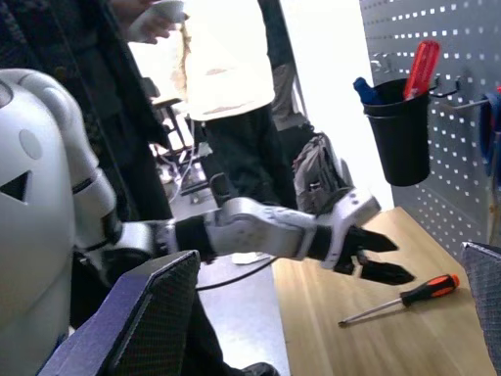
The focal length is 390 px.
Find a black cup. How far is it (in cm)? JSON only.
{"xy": [397, 121], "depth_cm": 43.8}
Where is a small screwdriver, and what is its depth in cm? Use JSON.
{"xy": [436, 288], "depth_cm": 53.9}
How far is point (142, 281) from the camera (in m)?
0.08
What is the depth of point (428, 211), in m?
0.69
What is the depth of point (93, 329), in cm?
6.5
